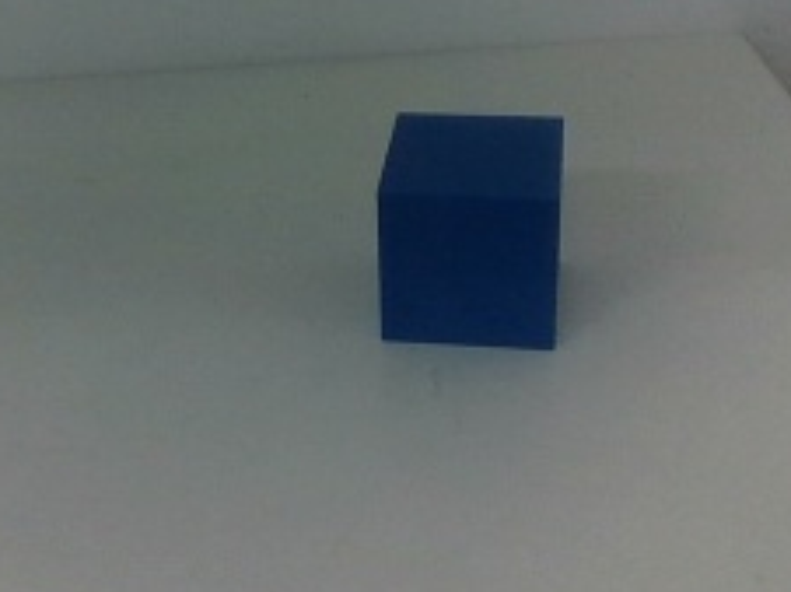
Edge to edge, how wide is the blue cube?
About 5.0 centimetres.
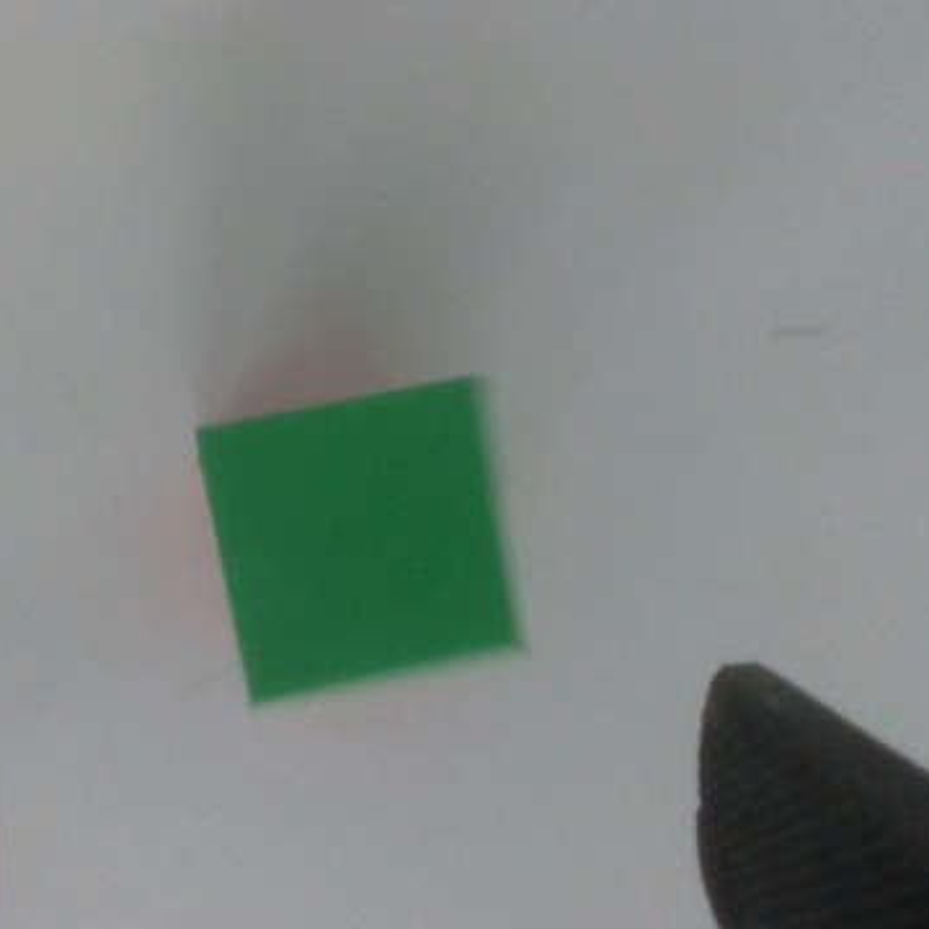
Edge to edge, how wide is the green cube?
About 4.7 centimetres.
